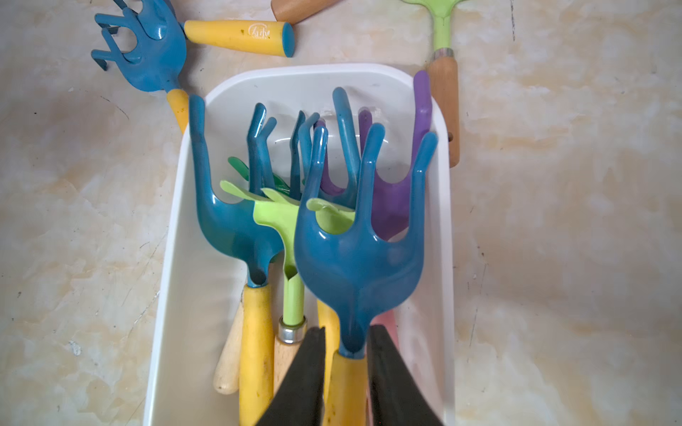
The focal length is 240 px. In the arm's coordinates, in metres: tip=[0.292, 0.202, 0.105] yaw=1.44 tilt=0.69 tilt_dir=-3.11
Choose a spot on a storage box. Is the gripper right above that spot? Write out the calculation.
Storage box: at (295, 74)
Spot straight below the gripper: (345, 344)
Offset right in the image ≈ -0.036 m
Offset up in the image ≈ 0.142 m
Image right, in the arm's axes = (cos(yaw), sin(yaw)) = (cos(1.44), sin(1.44)) = (0.130, 0.991)
Image up, in the arm's axes = (-sin(yaw), cos(yaw)) = (-0.991, 0.130)
Move = offset right · image right + offset up · image up = -0.036 · (0.130, 0.991) + 0.142 · (-0.991, 0.130) = (-0.145, -0.017) m
New position = tip + move = (0.292, 0.202) + (-0.145, -0.017) = (0.147, 0.185) m
Length of the move = √((-0.145)² + (-0.017)²) = 0.146 m
Lined up (within 0.02 m)? 0.146 ≥ 0.02, so no
